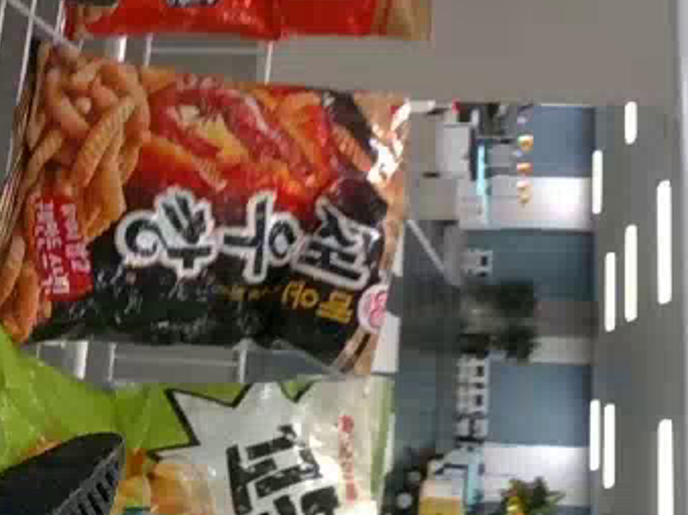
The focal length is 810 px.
the snack bag at <180, 208> longest visible dimension	194mm.
object width the snack bag at <180, 208>	138mm.
